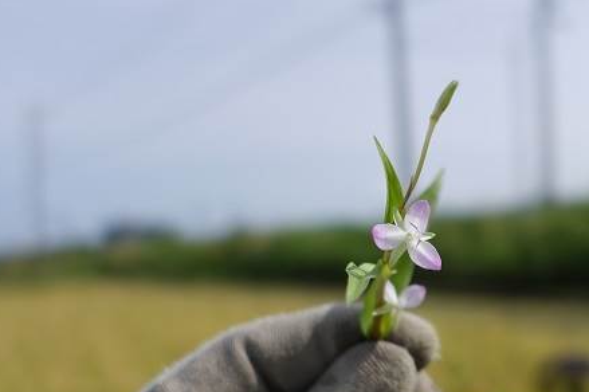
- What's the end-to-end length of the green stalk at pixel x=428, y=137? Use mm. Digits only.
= 35
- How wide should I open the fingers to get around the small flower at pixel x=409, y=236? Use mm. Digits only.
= 18
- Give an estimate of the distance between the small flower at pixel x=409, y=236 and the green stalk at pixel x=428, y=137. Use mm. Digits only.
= 26
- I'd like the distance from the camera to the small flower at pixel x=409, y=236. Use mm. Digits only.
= 208
